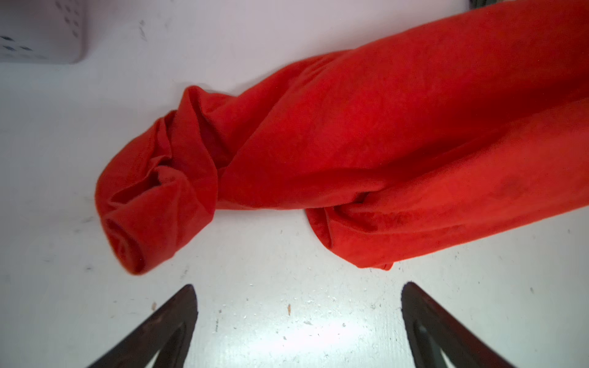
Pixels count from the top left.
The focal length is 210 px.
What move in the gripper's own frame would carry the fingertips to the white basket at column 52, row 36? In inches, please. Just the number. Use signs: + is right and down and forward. -7.6, -4.4, 5.4
